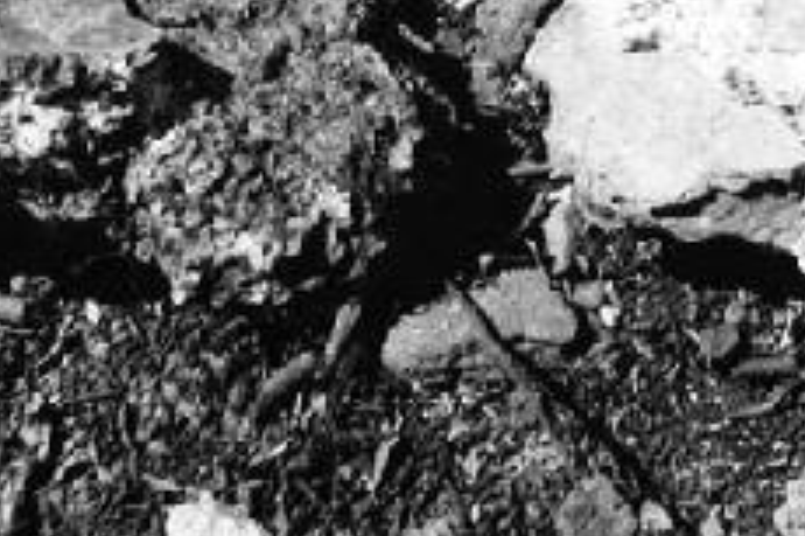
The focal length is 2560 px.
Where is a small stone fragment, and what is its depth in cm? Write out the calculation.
Position in the image: (460, 331)
Edges: (383, 352), (568, 303)
Size in the image = sqrt((568 - 383)^2 + (352 - 303)^2) = 191 px
True size: about 5.2 cm
Distance from the camera = focal length * true size / size in the image = 2560 * 5.2 / 191 = 69.7 cm
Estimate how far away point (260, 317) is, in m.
0.687
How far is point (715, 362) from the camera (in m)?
0.696
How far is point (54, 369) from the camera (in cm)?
69.2
